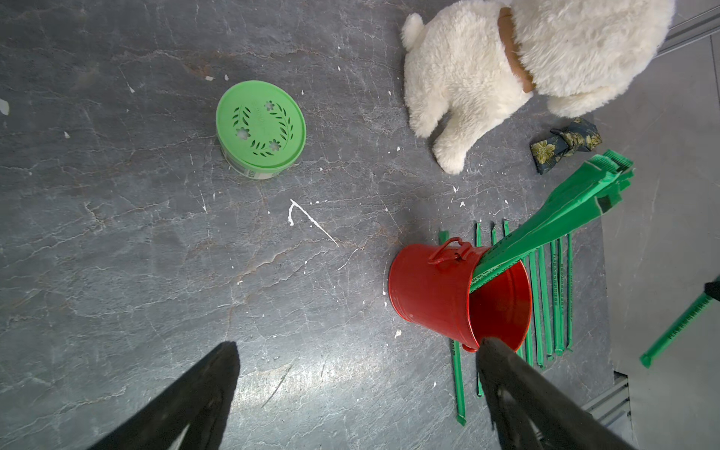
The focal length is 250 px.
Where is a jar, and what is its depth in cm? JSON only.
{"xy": [261, 128], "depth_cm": 19.8}
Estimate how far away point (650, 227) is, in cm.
59.9
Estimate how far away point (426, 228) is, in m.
0.339
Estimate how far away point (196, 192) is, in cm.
21.7
